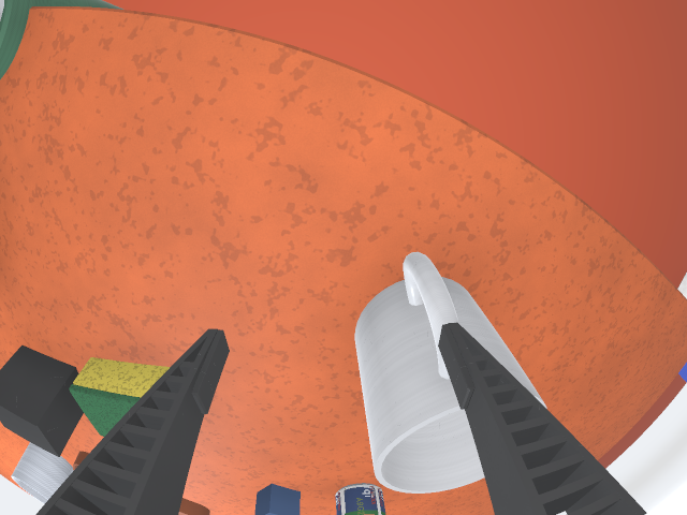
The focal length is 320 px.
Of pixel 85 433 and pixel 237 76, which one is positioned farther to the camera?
pixel 85 433

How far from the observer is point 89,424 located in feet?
0.793

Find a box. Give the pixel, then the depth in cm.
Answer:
(39, 399), 15.9 cm

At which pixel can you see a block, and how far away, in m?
[277,501], 0.268 m

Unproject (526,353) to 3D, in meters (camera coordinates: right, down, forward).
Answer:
(0.146, 0.077, 0.222)

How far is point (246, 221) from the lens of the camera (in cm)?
16.4

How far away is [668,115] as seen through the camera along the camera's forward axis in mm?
804

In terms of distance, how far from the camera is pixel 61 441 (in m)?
0.167

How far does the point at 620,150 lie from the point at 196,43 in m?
1.407

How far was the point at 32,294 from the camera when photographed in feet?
0.567

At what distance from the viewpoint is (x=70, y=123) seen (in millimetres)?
129

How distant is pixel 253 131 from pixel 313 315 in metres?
0.110

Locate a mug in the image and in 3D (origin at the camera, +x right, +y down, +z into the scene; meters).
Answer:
(418, 381), at (0.029, 0.049, 0.119)

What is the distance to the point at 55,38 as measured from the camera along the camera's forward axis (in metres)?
0.104

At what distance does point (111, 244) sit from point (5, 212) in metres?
0.112

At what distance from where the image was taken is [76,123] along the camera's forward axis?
0.130 meters

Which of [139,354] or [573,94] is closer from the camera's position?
[139,354]

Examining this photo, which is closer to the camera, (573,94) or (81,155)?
(81,155)

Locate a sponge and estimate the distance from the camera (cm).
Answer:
(112, 390), 17.3 cm

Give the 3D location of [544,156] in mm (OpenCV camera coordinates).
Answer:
(663, -334, 887)

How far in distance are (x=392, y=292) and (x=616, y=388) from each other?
13.94 inches
